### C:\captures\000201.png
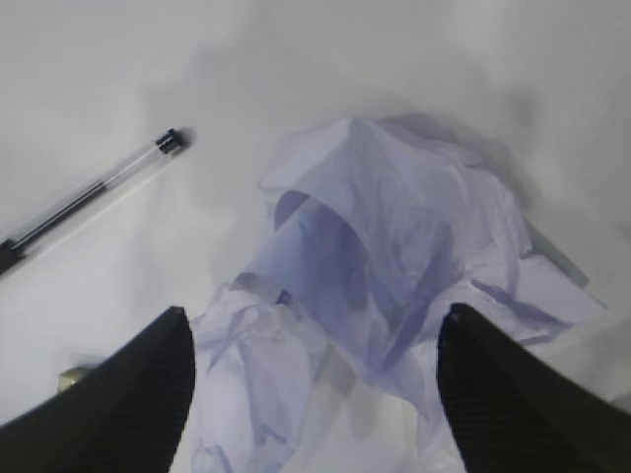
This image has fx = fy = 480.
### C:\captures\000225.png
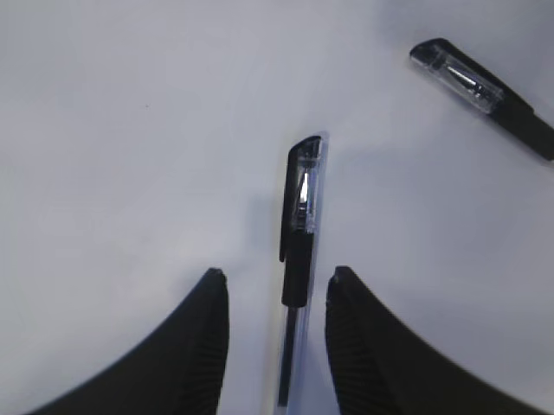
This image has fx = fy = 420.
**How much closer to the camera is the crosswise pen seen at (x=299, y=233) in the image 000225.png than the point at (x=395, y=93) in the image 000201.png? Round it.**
0.03 metres

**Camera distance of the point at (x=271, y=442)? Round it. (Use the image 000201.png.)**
approx. 0.16 metres

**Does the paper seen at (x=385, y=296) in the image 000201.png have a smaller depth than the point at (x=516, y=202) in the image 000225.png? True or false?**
true

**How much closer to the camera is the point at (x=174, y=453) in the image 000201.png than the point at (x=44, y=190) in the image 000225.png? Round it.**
0.08 metres

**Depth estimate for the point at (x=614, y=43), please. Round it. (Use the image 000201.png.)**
approx. 0.19 metres

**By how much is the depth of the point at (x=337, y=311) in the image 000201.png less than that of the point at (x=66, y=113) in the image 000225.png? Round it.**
0.05 metres

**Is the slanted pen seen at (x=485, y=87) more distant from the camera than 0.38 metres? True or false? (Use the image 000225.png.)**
false

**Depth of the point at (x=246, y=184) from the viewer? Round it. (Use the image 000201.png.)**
approx. 0.20 metres

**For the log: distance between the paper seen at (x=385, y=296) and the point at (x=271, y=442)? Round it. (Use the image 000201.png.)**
approx. 0.07 metres

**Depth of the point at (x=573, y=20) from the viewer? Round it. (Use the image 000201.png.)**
approx. 0.19 metres

